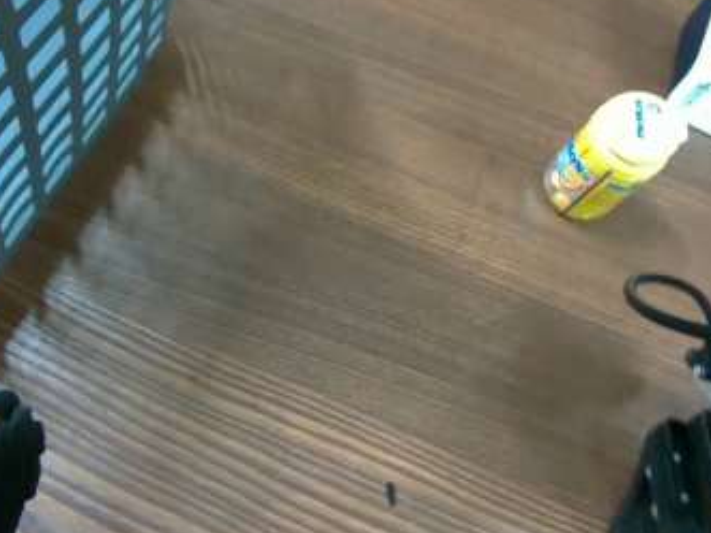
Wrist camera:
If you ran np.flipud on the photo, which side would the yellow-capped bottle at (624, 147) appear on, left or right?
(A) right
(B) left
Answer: (A) right
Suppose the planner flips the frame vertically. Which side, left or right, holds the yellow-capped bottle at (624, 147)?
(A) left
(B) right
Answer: (B) right
